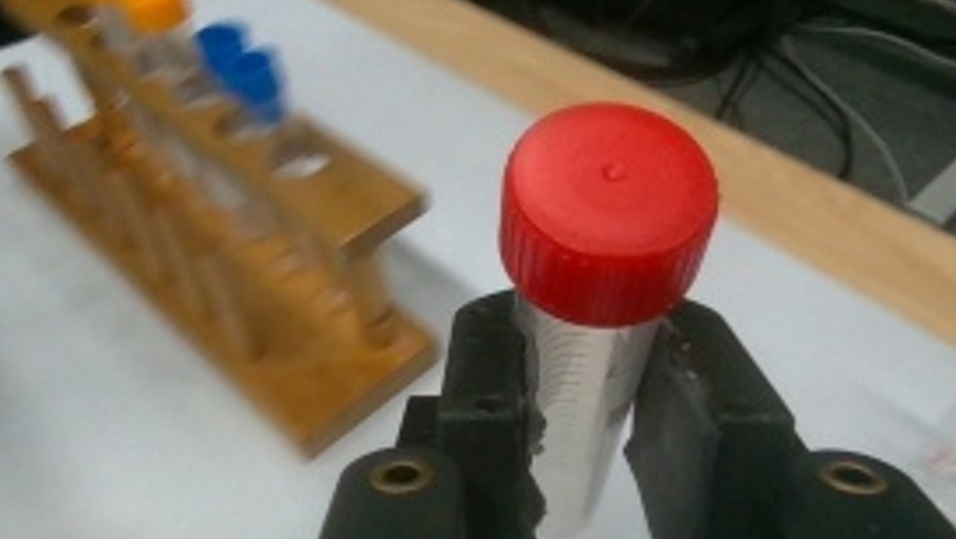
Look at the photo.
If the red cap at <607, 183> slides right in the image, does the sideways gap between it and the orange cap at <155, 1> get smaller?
no
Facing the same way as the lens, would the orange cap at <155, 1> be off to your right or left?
left
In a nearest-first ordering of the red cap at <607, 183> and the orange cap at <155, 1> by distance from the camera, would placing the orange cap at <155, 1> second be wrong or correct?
correct
